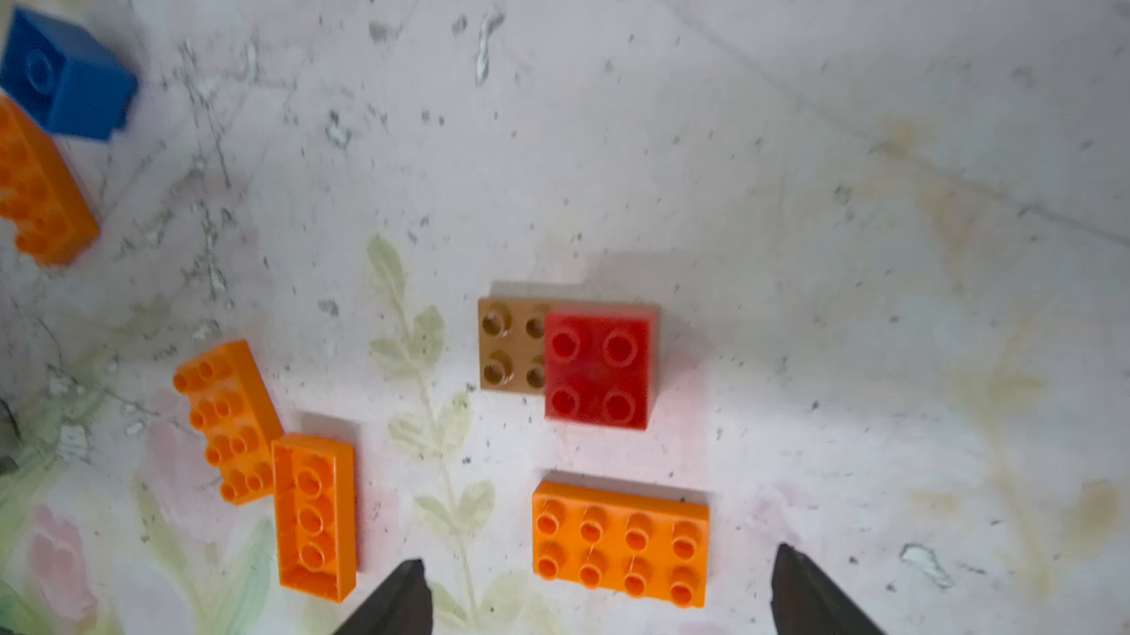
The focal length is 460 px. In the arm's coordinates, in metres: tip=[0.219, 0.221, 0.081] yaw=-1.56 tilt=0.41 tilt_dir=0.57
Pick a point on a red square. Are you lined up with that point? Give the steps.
Red square: pixel (602, 338)
Going straight down, the gripper lands at: (646, 449)
Gap right in the picture ≈ -0.010 m
Gap up in the picture ≈ 0.042 m
Picture right, in the arm's axes = (cos(yaw), sin(yaw)) = (cos(-1.56), sin(-1.56)) = (0.011, -1.000)
Picture up, in the arm's axes = (-sin(yaw), cos(yaw)) = (1.000, 0.011)
Move = gap right × picture right + gap up × picture up = -0.010 × (0.011, -1.000) + 0.042 × (1.000, 0.011) = (0.042, 0.010) m
Target = tip + move = (0.219, 0.221) + (0.042, 0.010) = (0.261, 0.231) m
Distance to move = √(0.042² + 0.010²) = 0.043 m
Lined up (within 0.02 m)? 0.043 ≥ 0.02, so no
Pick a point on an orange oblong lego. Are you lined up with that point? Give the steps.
Orange oblong lego: pixel (615, 541)
Going straight down, the gripper lands at: (646, 449)
Gap right in the picture ≈ -0.008 m
Gap up in the picture ≈ -0.030 m
Picture right, in the arm's axes = (cos(yaw), sin(yaw)) = (cos(-1.56), sin(-1.56)) = (0.011, -1.000)
Picture up, in the arm's axes = (-sin(yaw), cos(yaw)) = (1.000, 0.011)
Move = gap right × picture right + gap up × picture up = -0.008 × (0.011, -1.000) + (-0.030) × (1.000, 0.011) = (-0.030, 0.008) m
Target = tip + move = (0.219, 0.221) + (-0.030, 0.008) = (0.189, 0.229) m
Distance to move = √((-0.030)² + 0.008²) = 0.031 m
Lined up (within 0.02 m)? 0.031 ≥ 0.02, so no
